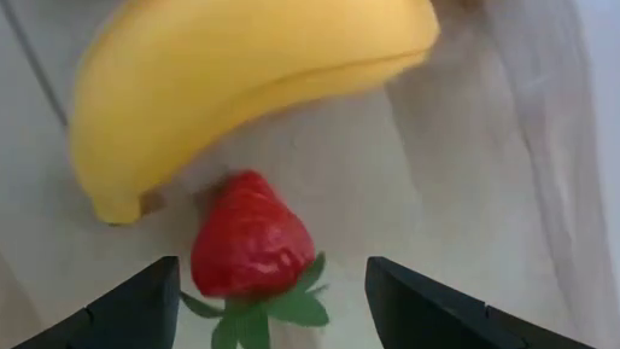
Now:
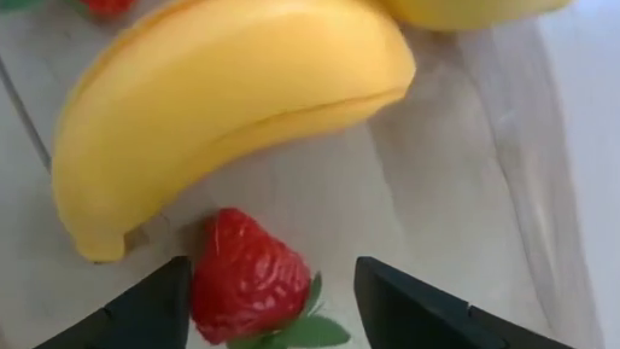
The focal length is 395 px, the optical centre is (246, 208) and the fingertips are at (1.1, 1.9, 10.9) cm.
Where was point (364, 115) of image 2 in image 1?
[383, 77]
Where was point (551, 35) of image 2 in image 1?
[583, 0]
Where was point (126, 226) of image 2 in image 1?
[140, 188]
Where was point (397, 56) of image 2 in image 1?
[419, 14]
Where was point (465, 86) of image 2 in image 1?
[489, 52]
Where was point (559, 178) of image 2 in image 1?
[584, 148]
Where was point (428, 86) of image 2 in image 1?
[452, 53]
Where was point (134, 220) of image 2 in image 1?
[149, 182]
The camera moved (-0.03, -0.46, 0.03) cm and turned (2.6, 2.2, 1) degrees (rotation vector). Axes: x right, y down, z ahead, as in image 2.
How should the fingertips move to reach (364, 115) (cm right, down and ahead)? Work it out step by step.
Same point in image 1: (383, 77)
Lens distortion: small
With the camera's turn undone = (383, 77) rotated by (-2.6, -2.2, -1) degrees = (362, 96)
Parallax in y = 96 - 115 = -19 px
Pixels from centre = 96 - 208 = -112 px
Depth = (focal length × move down - pixels from centre × move ahead) / parallax = (395 × (-0.46) - (-112) × 0.03) / (-19) = (-181.7 - (-3.36)) / (-19) = -178.34 / (-19) = 9.4 cm
Right of the camera = (x - centre x) × depth / focal length = (364 - 246) × 9.4 / 395 = 2.8 cm
Down from the camera = (y - centre y) × depth / focal length = (115 - 208) × 9.4 / 395 = -2.2 cm
Offset = (right, down, depth) - fingertips = (2.8, -2.2, 9.4) - (1.1, 1.9, 10.9) = (1.7, -4.1, -1.5) cm
Would closing now pinch that exact spot? no
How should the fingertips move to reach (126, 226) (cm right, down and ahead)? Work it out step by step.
Same point in image 1: (140, 188)
Lens distortion: small
With the camera's turn undone = (140, 188) rotated by (-2.6, -2.2, -1) degrees = (124, 208)
Parallax in y = 208 - 226 = -18 px
Pixels from centre = 208 - 208 = 0 px
Depth = (focal length × move down - pixels from centre × move ahead) / parallax = (395 × (-0.46) - 0 × 0.03) / (-18) = (-181.7 - 0) / (-18) = -181.7 / (-18) = 10.1 cm
Right of the camera = (x - centre x) × depth / focal length = (126 - 246) × 10.1 / 395 = -3.1 cm
Down from the camera = (y - centre y) × depth / focal length = (226 - 208) × 10.1 / 395 = 0.5 cm
Offset = (right, down, depth) - fingertips = (-3.1, 0.5, 10.1) - (1.1, 1.9, 10.9) = (-4.2, -1.4, -0.8) cm
Would closing now pinch that exact spot? maybe
